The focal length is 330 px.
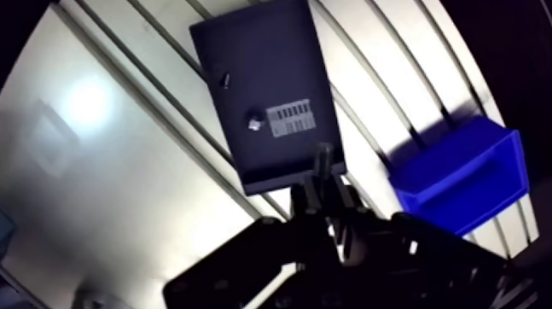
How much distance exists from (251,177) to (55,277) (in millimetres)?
460

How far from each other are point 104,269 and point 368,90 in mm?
495

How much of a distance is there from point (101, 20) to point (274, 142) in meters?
0.267

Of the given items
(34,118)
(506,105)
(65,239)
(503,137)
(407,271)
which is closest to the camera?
(407,271)

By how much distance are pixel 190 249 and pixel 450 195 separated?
38.2 centimetres

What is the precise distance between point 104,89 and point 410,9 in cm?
37.9

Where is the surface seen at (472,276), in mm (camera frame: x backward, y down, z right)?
(-98, 44, 72)

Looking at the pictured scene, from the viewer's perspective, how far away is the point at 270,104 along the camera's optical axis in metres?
0.370

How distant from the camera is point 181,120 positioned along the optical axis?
388mm

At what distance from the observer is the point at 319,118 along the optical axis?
0.376 m

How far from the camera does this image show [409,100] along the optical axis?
371 millimetres

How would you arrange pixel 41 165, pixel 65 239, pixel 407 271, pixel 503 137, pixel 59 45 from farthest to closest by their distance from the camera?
pixel 65 239 > pixel 41 165 > pixel 59 45 > pixel 503 137 > pixel 407 271

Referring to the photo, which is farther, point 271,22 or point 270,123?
point 270,123

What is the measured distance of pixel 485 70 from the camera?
1.224 m

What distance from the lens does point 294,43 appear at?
0.343 m

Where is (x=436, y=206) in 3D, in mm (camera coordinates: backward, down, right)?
(-419, 72, 227)

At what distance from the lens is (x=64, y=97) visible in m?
0.363

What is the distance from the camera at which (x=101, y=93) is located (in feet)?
1.188

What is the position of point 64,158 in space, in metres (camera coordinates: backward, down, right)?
(-0.398, 0.005, -0.302)

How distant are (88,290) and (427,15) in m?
0.679

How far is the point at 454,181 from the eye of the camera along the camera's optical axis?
413mm

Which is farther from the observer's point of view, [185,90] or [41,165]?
[41,165]

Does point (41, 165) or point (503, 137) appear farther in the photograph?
point (41, 165)
